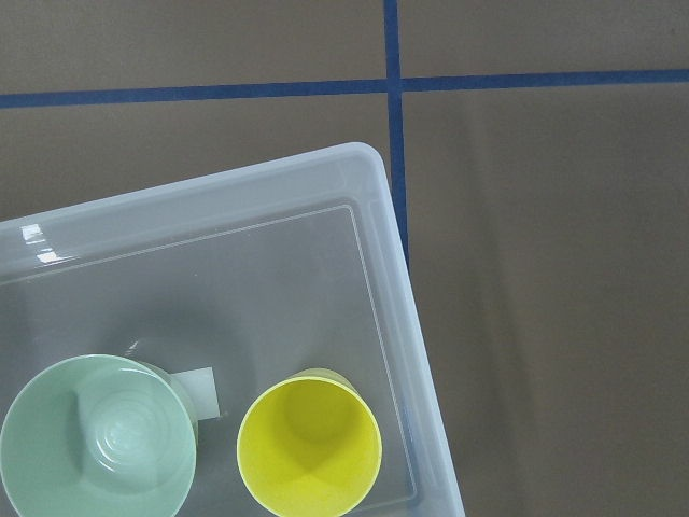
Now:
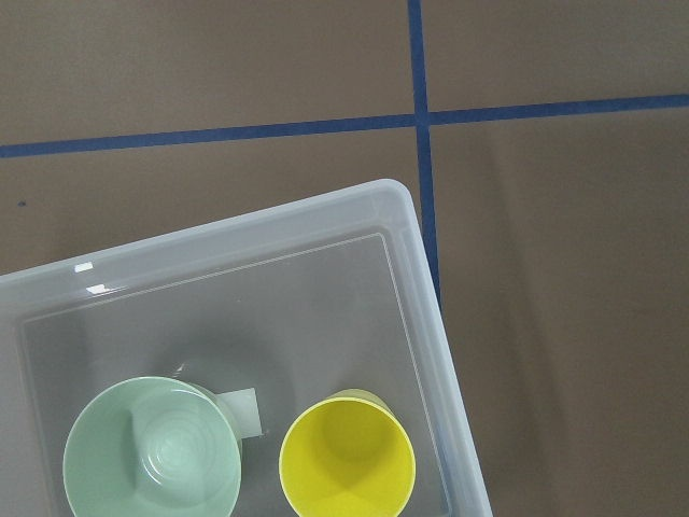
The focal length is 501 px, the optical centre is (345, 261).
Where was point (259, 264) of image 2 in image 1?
[219, 235]
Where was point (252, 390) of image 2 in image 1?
[209, 369]
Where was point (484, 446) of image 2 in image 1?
[451, 426]
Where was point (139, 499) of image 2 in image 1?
[85, 485]
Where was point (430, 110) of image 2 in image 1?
[402, 76]
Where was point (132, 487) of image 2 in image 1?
[78, 472]
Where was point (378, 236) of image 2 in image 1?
[345, 208]
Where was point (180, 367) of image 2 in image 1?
[132, 345]
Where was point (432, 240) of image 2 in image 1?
[402, 214]
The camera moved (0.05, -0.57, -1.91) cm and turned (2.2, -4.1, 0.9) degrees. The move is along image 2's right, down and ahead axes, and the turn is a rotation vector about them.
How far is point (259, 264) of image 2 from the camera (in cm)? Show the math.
In image 1: (219, 235)
Lens distortion: small
With the camera's turn undone = (219, 235) rotated by (-2.2, 4.1, -0.9) degrees = (256, 256)
Disparity in y = 256 - 264 = -8 px, too small to triangulate
Depth ≈ 37.6 cm
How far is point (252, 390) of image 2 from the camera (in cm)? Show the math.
In image 1: (209, 369)
Lens distortion: small
With the camera's turn undone = (209, 369) rotated by (-2.2, 4.1, -0.9) degrees = (248, 389)
Disparity in x = 248 - 252 = -4 px, too small to triangulate
Depth ≈ 37.0 cm
